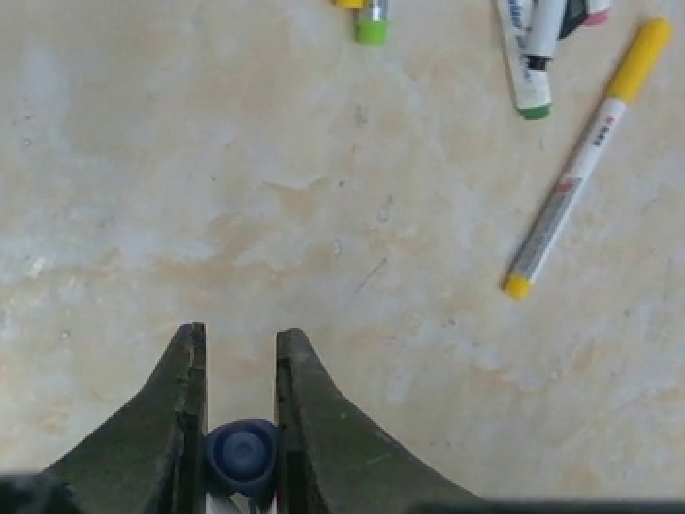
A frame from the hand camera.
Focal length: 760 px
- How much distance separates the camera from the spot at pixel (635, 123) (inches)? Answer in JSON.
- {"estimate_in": 15.0}
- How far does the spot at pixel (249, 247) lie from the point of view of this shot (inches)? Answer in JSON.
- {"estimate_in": 9.8}
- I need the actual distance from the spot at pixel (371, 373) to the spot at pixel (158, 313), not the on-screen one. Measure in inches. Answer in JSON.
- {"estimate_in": 4.0}
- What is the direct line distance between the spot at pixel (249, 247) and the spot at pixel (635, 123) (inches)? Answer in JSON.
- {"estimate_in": 8.8}
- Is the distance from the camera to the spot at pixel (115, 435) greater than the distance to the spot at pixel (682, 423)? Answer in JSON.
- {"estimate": false}
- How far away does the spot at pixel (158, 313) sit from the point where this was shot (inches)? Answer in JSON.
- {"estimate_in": 9.1}
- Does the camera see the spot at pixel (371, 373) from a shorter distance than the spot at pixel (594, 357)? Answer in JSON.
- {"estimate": true}
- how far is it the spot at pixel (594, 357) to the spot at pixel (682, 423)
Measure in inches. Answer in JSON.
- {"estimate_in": 5.2}
